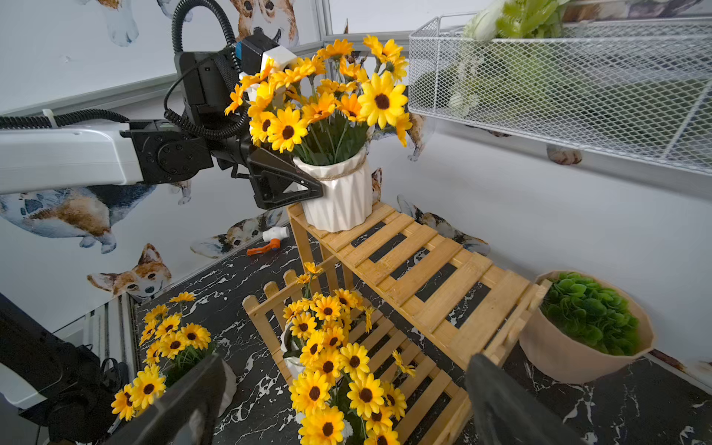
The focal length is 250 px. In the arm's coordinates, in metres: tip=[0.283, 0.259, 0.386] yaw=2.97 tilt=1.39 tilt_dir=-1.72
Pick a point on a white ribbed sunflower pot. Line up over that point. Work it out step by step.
White ribbed sunflower pot: at (338, 195)
Where the gripper would land: below the image
Error right in the image ≈ -0.015 m
Error up in the image ≈ 0.189 m
Image right, in the arm's axes = (cos(yaw), sin(yaw)) = (cos(2.97), sin(2.97)) = (-0.985, 0.171)
Image up, in the arm's axes = (-sin(yaw), cos(yaw)) = (-0.171, -0.985)
Move = error right × image right + error up × image up = -0.015 × (-0.985, 0.171) + 0.189 × (-0.171, -0.985) = (-0.018, -0.189) m
Target = tip + move = (0.283, 0.259) + (-0.018, -0.189) = (0.265, 0.070) m
Distance to move = √((-0.018)² + (-0.189)²) = 0.190 m
Lined up before moving (within 0.02 m)? 0.190 ≥ 0.02, so no
